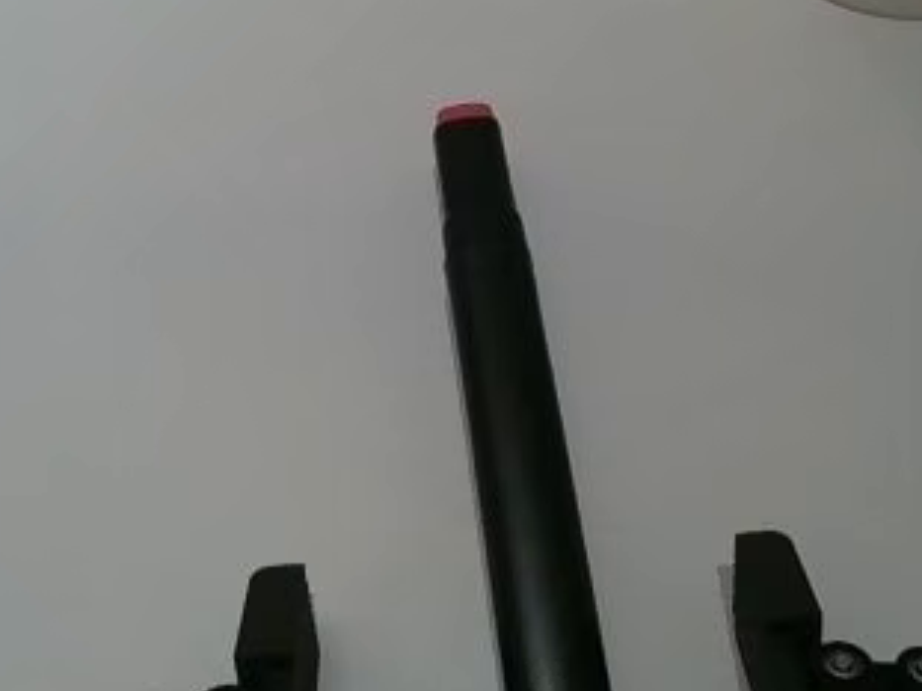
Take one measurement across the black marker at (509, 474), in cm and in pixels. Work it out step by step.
Physical size: about 1.3 cm
Opposite edges: (475, 479), (566, 466)
Apparent size = sqrt((566 - 475)^2 + (479 - 466)^2) = 92 px
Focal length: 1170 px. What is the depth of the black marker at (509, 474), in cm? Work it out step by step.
Depth = focal length * physical size / apparent size = 1170 * 1.3 / 92 = 16.5 cm
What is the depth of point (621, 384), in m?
0.189
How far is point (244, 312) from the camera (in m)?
0.200
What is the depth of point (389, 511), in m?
0.174
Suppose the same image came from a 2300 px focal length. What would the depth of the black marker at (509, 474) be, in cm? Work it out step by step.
Depth = focal length * physical size / apparent size = 2300 * 1.3 / 92 = 32.5 cm
